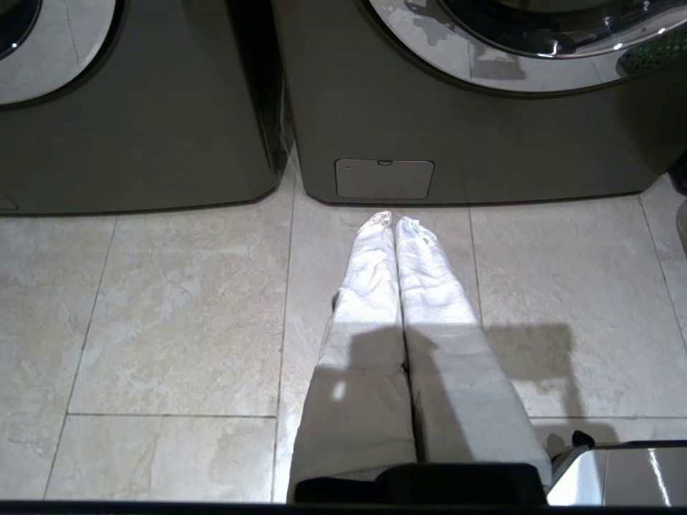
straight-line distance the surface at (494, 325) to the surface at (580, 330) (millimeters): 143
distance camera to the surface at (580, 330) (millimeters): 778
the surface at (228, 473) camera range (millimeters): 706
camera range to the surface at (178, 423) (millimeters): 738
